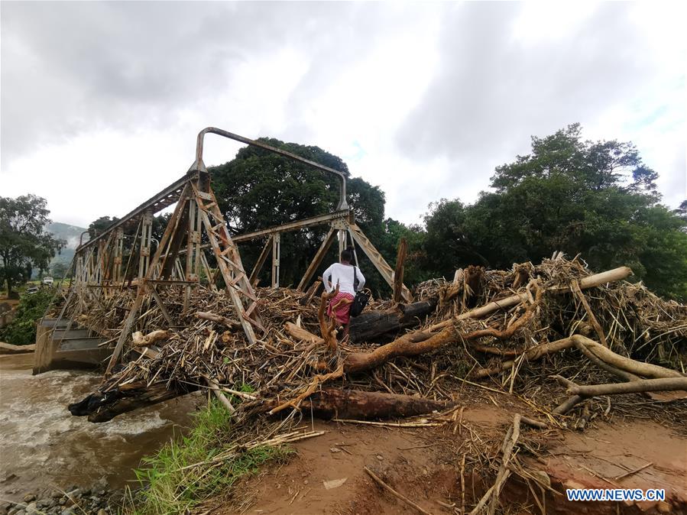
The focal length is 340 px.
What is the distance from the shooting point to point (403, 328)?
17.1ft

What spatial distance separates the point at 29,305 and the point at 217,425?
21.2 meters

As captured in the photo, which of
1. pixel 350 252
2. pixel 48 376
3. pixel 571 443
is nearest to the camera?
pixel 571 443

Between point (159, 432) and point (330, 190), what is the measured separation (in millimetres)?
16419

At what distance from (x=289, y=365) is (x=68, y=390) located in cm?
915

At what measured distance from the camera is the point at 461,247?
18766mm

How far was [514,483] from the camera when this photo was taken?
7.56 ft

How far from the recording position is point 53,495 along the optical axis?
4.64 meters

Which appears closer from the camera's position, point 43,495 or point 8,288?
point 43,495

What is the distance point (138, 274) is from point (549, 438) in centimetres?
910

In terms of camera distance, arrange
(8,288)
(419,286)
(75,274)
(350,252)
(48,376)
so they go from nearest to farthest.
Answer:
(350,252), (419,286), (48,376), (75,274), (8,288)

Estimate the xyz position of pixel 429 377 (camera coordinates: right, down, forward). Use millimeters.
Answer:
(963, 1346, 3822)

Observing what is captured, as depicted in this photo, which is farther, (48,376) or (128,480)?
(48,376)

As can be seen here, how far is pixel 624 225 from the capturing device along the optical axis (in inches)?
534

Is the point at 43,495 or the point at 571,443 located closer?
the point at 571,443

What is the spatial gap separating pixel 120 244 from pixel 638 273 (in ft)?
59.9

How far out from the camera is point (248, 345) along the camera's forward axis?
13.7 ft

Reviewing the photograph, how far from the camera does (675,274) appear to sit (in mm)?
14180

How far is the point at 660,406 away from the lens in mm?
3473

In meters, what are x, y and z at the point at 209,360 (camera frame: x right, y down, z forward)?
(-1.53, 1.17, 3.87)

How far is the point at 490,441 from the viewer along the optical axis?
2.62 meters

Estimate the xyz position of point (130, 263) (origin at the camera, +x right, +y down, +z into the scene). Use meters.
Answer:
(-5.19, 0.14, 8.26)

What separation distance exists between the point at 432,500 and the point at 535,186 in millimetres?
16375
